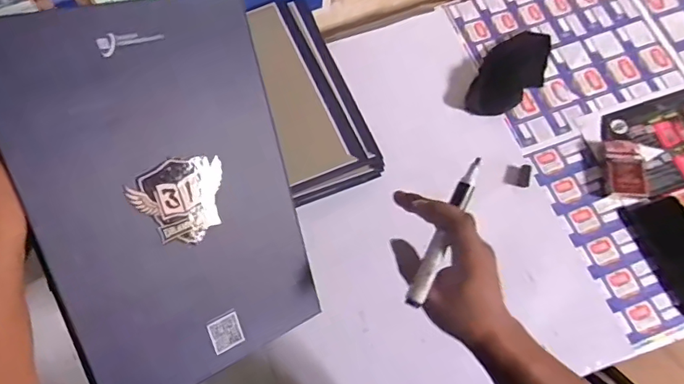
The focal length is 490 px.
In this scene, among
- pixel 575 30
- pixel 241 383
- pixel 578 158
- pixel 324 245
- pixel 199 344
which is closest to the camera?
pixel 199 344

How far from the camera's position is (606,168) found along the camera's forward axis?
2.508 feet

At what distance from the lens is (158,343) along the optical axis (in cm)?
37.3

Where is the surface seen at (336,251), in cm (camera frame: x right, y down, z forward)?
(-0.9, 8.2, 66.0)

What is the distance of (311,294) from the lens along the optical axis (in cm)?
46.1

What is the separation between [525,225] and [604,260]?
0.386 feet

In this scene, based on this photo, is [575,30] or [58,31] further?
[575,30]

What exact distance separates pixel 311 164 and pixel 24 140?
41.9 cm

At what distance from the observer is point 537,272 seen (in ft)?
2.313

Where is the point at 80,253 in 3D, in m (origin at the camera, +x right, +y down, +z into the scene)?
(-0.196, 0.046, 0.344)

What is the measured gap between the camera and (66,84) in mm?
339

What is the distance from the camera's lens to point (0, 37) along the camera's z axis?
0.309m

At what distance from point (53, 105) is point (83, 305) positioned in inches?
5.79

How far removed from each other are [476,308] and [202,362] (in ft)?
0.774

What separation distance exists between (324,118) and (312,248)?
18.6 cm

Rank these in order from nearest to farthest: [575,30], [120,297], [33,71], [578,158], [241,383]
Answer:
1. [33,71]
2. [120,297]
3. [241,383]
4. [578,158]
5. [575,30]

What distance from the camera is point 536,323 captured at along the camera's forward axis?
2.282ft

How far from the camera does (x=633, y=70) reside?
33.12 inches

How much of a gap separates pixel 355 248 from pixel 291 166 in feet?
0.505

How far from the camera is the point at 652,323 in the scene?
691 mm

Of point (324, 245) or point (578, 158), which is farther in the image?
point (578, 158)

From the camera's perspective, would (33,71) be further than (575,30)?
No

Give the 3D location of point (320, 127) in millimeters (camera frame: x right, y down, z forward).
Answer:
(-34, -89, 702)
